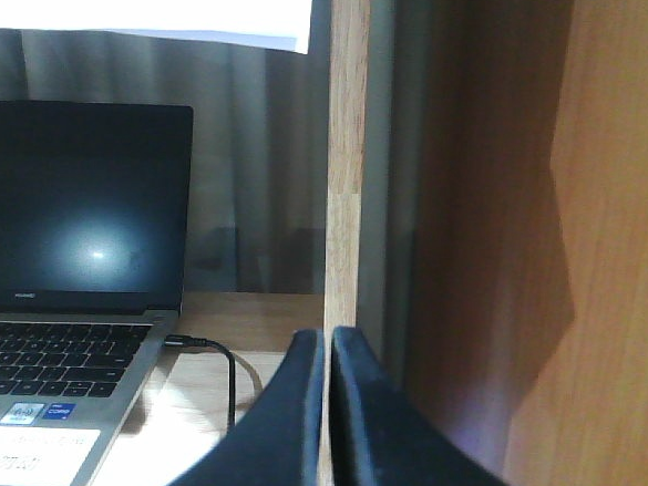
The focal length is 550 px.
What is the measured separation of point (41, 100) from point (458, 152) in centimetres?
41.9

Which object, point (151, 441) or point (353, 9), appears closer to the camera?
point (353, 9)

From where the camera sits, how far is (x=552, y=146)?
1.086 feet

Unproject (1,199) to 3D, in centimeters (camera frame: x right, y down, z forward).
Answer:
(-31.7, -4.3, 54.4)

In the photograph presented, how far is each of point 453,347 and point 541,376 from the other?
0.179 meters

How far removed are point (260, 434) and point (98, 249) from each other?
20.32 inches

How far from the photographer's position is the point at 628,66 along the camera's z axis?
10.72 inches

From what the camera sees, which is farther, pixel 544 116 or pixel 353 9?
pixel 544 116

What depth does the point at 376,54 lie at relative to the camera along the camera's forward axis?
0.675m

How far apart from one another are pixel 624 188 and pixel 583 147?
0.126 feet

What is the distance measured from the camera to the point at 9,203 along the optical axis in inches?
21.42

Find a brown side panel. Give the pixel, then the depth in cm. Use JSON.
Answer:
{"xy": [592, 260], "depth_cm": 30.3}

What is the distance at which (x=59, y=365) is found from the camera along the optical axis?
1.490ft

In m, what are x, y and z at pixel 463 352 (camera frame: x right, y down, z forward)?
(0.126, 0.099, 0.499)

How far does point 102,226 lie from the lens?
1.787ft

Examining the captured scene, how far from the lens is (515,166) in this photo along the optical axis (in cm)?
37.0

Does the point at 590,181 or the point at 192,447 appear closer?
the point at 590,181

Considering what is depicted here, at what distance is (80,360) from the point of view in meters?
0.460
